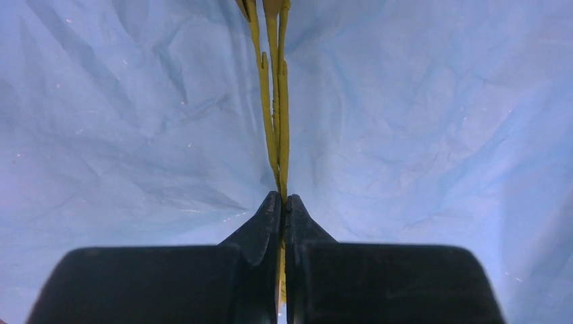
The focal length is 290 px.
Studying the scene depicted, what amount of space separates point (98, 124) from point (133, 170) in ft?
0.096

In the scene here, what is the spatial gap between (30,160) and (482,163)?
244 mm

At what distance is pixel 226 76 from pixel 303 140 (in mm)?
50

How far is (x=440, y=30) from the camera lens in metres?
0.130

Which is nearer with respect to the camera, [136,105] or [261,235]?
[261,235]

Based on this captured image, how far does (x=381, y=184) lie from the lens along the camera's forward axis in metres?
0.167

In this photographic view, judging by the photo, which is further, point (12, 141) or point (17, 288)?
point (17, 288)

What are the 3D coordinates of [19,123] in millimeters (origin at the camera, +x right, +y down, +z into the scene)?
(-134, -20, 145)

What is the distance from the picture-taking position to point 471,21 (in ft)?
0.419

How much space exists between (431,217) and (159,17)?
180mm

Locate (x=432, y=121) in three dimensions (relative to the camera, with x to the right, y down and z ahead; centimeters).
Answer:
(7.5, -2.2, 14.9)

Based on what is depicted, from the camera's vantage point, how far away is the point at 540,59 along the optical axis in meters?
0.131

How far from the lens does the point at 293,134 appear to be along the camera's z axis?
0.499 feet

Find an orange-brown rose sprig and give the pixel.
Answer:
(275, 101)

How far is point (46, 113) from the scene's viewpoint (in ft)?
0.471

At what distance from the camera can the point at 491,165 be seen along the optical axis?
157mm

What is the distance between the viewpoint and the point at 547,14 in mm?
124

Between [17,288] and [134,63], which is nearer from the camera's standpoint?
[134,63]
